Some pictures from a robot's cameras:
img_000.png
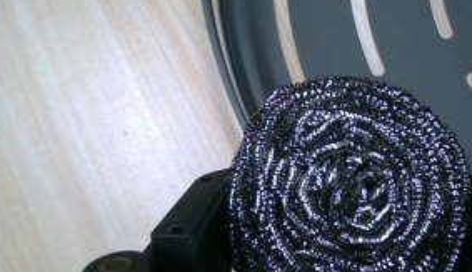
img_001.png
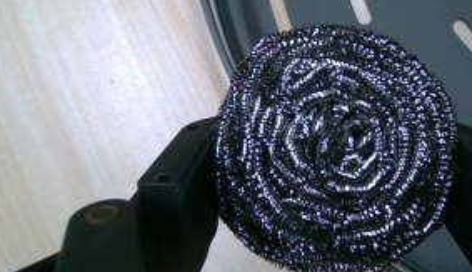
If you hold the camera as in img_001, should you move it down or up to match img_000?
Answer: Up
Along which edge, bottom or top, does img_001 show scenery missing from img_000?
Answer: Bottom
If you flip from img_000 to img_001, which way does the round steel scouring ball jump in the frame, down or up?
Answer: Up
